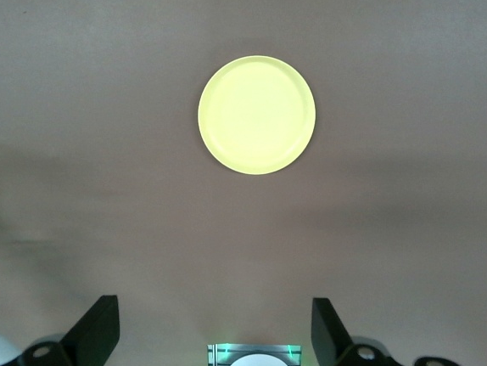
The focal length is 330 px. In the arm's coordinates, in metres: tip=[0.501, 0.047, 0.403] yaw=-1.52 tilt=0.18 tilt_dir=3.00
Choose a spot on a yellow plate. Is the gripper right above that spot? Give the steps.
Yellow plate: pixel (256, 104)
Going straight down, the gripper lands at: (239, 154)
Gap right in the image ≈ 0.028 m
Gap up in the image ≈ 0.080 m
Image right, in the arm's axes = (cos(yaw), sin(yaw)) = (cos(-1.52), sin(-1.52)) = (0.051, -0.999)
Image up, in the arm's axes = (-sin(yaw), cos(yaw)) = (0.999, 0.051)
Move = gap right × image right + gap up × image up = 0.028 × (0.051, -0.999) + 0.080 × (0.999, 0.051) = (0.081, -0.024) m
New position = tip + move = (0.501, 0.047) + (0.081, -0.024) = (0.582, 0.023) m
Length of the move = √(0.081² + (-0.024)²) = 0.084 m
Lined up (within 0.02 m)? 0.084 ≥ 0.02, so no
